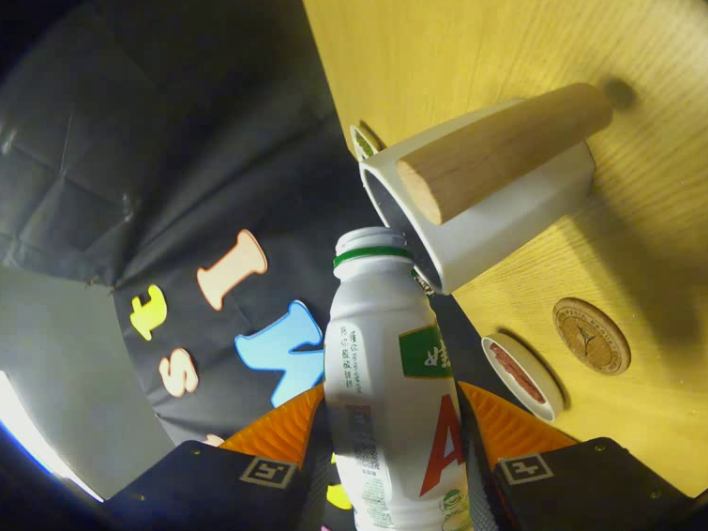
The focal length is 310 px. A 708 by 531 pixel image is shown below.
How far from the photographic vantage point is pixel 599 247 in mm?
137

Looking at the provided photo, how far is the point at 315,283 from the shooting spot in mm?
839

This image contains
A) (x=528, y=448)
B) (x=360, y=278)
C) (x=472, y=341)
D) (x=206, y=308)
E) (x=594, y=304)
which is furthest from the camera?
(x=206, y=308)

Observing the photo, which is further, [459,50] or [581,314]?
[581,314]

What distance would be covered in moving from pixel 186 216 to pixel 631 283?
109.0 cm

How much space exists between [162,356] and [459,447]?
3.799 ft

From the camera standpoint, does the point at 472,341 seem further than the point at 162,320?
No

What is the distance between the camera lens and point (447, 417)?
97 millimetres

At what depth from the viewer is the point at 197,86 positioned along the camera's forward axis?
0.598 m

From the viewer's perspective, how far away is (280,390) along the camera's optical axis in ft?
2.645

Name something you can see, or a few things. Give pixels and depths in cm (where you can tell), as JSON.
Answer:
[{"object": "white juice bottle", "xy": [392, 402], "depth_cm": 9.7}, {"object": "thick wooden handle", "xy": [504, 149]}, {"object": "black booth wall", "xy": [168, 149], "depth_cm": 72.6}, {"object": "white cup", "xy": [504, 215]}, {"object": "round brown coaster", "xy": [592, 336], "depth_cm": 18.4}]

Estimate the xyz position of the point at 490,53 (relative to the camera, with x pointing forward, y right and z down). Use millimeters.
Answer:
(115, 67, -133)

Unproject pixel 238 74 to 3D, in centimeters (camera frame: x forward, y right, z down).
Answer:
(62.3, -33.4, -57.0)

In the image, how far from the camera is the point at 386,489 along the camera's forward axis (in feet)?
0.278

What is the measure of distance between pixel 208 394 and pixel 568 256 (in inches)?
41.76

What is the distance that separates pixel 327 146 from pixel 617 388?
0.923 m

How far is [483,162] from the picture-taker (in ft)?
0.254

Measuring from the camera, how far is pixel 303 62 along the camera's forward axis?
2.151ft
